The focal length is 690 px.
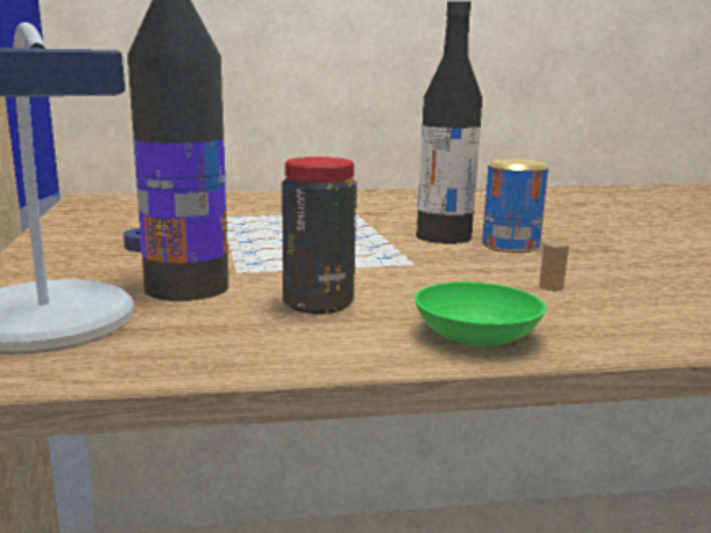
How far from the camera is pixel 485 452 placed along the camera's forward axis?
1531 millimetres

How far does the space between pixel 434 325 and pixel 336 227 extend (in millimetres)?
128

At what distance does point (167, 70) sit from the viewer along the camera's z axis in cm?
61.5

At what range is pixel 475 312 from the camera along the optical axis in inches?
25.36

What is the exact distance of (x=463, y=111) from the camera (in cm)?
87.5

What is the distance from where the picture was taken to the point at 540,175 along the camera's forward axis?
2.818ft

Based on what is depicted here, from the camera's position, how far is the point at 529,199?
33.93 inches

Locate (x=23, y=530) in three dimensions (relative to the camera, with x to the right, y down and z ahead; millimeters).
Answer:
(-577, 459, 1160)

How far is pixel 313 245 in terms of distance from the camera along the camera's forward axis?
2.056 feet

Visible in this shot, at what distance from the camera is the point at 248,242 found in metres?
0.91

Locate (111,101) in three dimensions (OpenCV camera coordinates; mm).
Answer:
(-422, -286, 1183)

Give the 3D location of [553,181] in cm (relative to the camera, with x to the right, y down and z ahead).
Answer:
(38.8, -16.6, 138.0)

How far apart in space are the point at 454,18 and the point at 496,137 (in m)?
0.49

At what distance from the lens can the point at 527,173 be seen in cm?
85.2
